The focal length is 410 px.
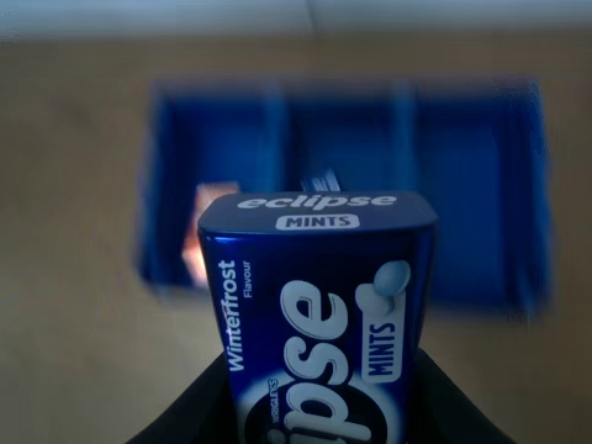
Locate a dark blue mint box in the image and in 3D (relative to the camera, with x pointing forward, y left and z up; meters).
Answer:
(320, 310), at (0.065, -0.004, -0.014)

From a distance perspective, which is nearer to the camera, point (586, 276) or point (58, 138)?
point (586, 276)

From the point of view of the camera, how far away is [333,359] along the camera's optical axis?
0.222 feet

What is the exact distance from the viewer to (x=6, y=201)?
0.438 m

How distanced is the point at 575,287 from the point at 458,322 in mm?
104

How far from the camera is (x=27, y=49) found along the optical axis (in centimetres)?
47.6

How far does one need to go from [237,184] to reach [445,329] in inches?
9.01

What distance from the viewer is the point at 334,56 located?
40.9cm

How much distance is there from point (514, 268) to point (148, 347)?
32.4cm

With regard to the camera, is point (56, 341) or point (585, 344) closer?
point (585, 344)

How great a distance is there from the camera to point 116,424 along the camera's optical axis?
0.367m

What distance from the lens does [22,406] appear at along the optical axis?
1.266 feet

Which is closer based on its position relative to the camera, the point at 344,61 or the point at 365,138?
the point at 365,138

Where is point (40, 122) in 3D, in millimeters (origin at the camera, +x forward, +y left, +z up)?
(453, 270, 105)

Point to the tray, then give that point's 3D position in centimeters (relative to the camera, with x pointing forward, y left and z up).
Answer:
[482, 185], at (34.9, -16.8, 3.3)

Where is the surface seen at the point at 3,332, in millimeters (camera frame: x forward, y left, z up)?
(406, 276, -105)

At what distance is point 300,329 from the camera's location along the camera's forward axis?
0.067m

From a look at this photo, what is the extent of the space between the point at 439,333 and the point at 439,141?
17.2 centimetres

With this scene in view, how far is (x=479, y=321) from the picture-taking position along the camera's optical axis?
1.081ft
